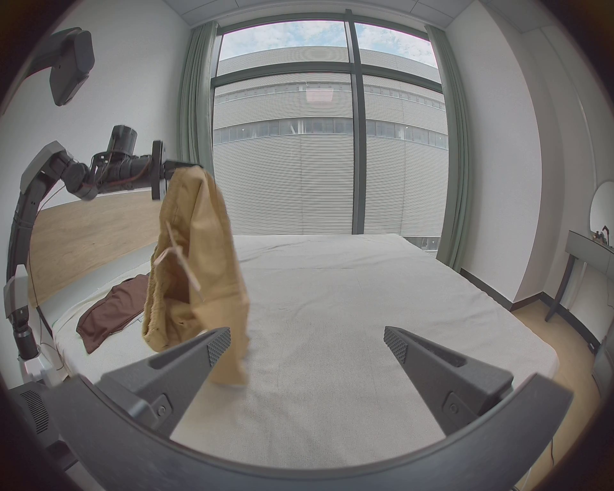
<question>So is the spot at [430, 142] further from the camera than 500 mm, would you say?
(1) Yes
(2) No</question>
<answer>(1) Yes</answer>
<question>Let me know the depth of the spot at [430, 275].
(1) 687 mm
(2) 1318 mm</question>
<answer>(1) 687 mm</answer>
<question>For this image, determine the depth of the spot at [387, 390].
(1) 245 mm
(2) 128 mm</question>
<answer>(1) 245 mm</answer>
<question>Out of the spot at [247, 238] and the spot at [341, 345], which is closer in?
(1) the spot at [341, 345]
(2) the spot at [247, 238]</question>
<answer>(1) the spot at [341, 345]</answer>
